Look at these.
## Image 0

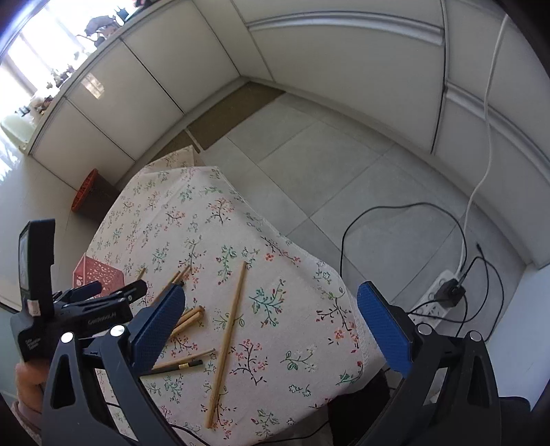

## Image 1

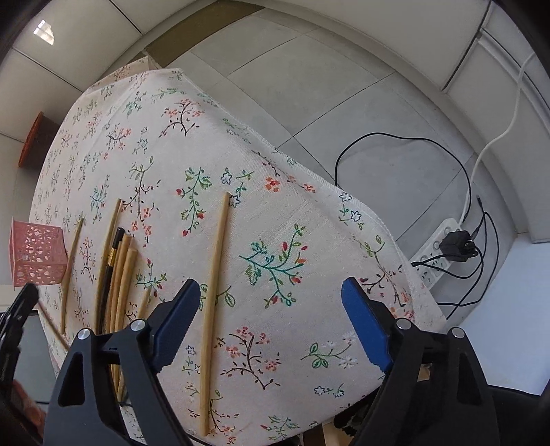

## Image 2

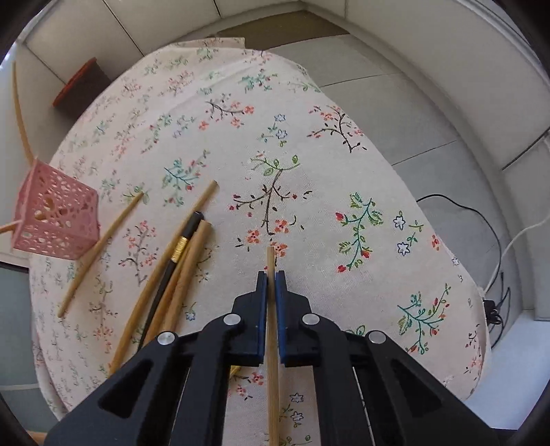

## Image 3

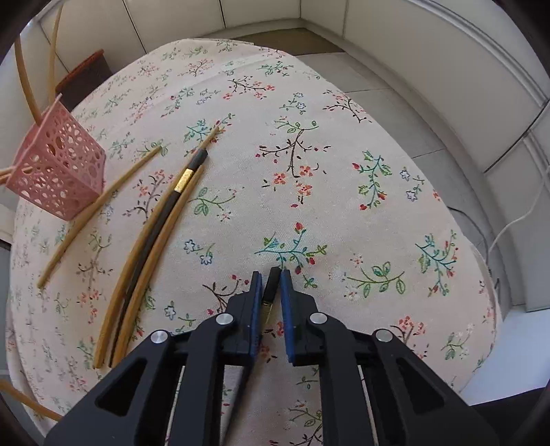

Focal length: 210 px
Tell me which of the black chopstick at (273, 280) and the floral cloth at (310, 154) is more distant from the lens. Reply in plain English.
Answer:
The floral cloth.
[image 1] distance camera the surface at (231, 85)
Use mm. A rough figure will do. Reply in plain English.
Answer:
Somewhere near 472mm.
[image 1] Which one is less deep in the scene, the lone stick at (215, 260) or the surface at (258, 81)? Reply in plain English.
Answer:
The nearer one is the lone stick at (215, 260).
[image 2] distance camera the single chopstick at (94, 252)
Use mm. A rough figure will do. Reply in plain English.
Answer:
169mm.
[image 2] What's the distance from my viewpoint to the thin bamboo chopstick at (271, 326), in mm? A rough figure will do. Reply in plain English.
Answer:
About 121mm from the camera.
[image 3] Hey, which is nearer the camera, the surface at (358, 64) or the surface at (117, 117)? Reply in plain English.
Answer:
That's the surface at (117, 117).
